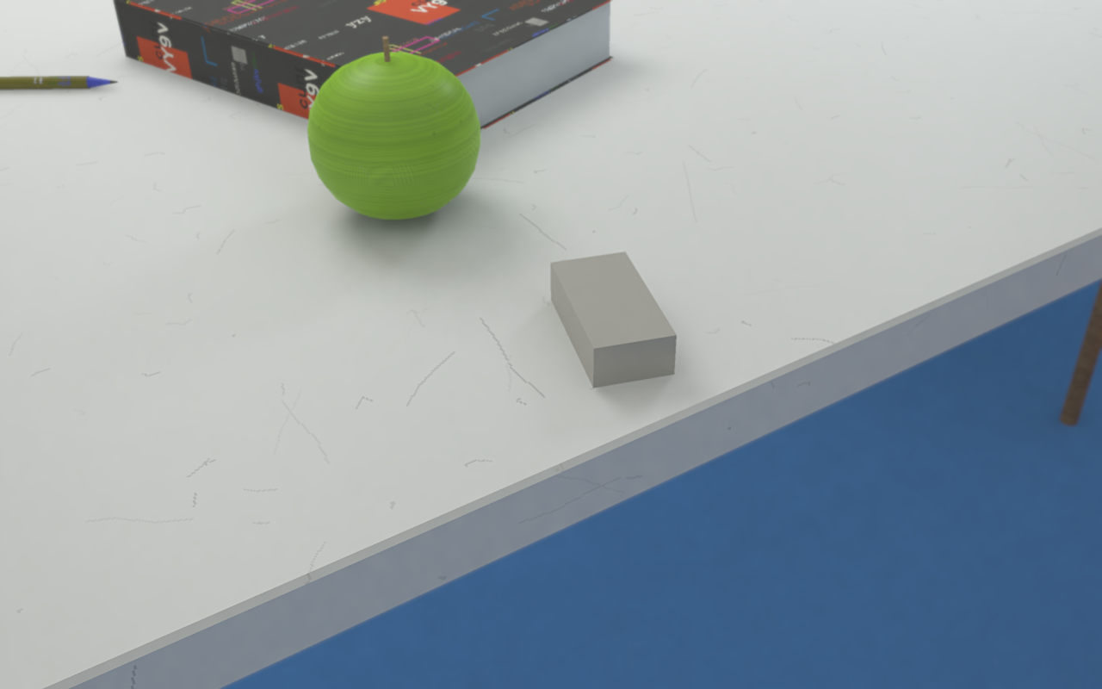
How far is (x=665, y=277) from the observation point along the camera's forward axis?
0.48 meters

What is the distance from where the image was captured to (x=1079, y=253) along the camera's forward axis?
50.8cm

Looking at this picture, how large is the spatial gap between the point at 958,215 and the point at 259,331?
306 millimetres

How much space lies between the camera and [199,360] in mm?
439

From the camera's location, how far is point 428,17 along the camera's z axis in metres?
0.64

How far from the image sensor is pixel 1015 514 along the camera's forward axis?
1.71 meters

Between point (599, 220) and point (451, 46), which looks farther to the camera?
point (451, 46)

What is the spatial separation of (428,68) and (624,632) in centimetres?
116.2

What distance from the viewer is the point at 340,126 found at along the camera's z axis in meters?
0.48

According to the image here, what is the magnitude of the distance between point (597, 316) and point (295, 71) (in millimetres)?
262

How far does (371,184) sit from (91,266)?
0.12m

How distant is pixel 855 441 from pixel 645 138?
4.443 feet

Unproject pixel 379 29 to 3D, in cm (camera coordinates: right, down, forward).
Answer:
(-9.1, -16.6, 62.1)

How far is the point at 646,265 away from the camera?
0.49 meters

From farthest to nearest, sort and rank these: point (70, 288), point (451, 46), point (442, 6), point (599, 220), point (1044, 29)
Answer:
point (1044, 29)
point (442, 6)
point (451, 46)
point (599, 220)
point (70, 288)

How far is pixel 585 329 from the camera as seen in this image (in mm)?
421

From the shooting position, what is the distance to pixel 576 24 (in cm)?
64.0

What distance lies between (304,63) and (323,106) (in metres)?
0.12

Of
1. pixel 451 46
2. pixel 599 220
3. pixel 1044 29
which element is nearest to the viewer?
pixel 599 220

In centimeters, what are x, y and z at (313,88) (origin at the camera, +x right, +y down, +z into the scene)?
(-12.1, -13.1, 59.9)

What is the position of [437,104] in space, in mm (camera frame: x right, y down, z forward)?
(-47, -99, 486)

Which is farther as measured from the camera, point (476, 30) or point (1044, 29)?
point (1044, 29)
